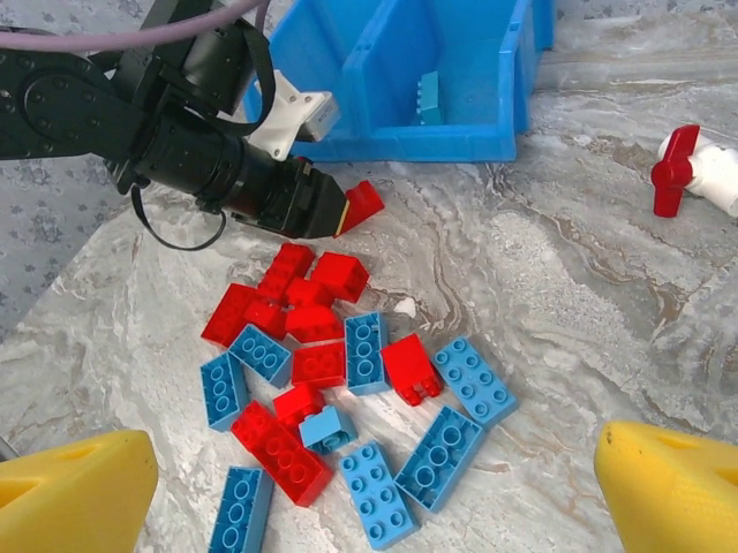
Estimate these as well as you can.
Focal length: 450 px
how much to nudge the hand left or right for the glossy light-blue four-stud lego at x=239, y=529
I need it in cm. left 9.6
How deep is the blue bin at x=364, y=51 relative to the fingertips, in the gripper's pointing direction in cm? 42.2
Does the extended centerline of the gripper come within 4 centimetres of the blue bin? No.
Could you work out how far sideways the hand must move to line up with the light blue brick at x=388, y=519 in cm? right 1.1
